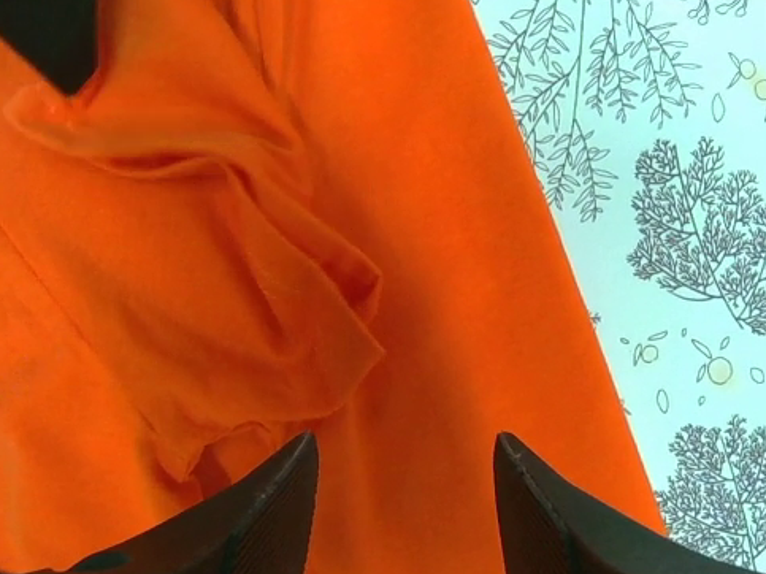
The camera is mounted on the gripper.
Prompt: Is the gripper pointing at the orange-red fabric at pixel (x=409, y=297) tightly enough, meaning within 0.02 metres?
Response: yes

Prompt: What forward advance puts the fingertips level with the orange-red fabric at pixel (x=409, y=297) in metres?
Response: about 0.058 metres

